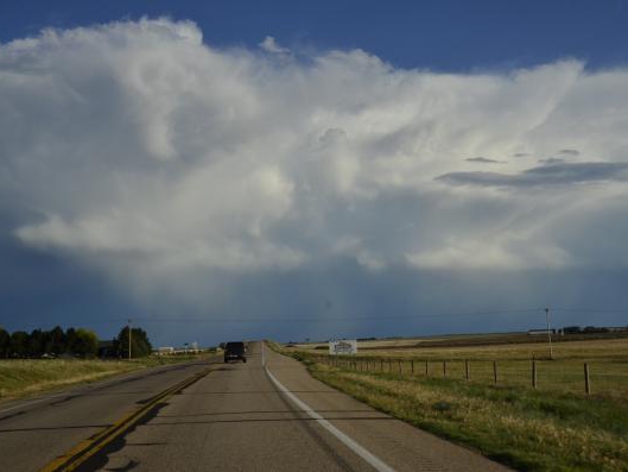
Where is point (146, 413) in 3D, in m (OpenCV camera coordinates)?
(-4.07, 4.30, 16.57)

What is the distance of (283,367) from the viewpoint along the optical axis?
158 feet

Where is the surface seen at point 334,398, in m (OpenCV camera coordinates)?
(0.59, 4.76, 19.95)

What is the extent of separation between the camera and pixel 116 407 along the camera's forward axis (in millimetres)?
19026

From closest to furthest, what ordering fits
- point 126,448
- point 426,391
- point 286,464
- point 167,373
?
point 286,464
point 126,448
point 426,391
point 167,373

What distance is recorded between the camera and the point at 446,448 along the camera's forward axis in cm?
1028

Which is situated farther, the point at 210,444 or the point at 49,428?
the point at 49,428

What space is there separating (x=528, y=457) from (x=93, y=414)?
11.6 meters

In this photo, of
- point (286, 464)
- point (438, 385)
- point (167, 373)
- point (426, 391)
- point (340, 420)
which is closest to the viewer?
point (286, 464)

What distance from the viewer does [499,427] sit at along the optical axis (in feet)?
42.1

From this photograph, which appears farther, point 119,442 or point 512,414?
point 512,414

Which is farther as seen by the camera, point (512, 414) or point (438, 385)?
point (438, 385)

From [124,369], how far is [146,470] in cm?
6222

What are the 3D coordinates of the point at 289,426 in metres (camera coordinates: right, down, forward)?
(-0.48, 3.65, 13.10)

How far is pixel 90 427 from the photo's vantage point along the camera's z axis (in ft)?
45.8

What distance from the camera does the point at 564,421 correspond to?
661 inches

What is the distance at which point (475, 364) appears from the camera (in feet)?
212

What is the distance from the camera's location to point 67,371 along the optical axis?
52544 mm

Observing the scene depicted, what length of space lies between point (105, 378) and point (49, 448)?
3618 cm

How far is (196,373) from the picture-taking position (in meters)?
41.3

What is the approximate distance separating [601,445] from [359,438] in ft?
12.5

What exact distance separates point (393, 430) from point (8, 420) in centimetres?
999

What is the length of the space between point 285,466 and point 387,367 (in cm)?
4742
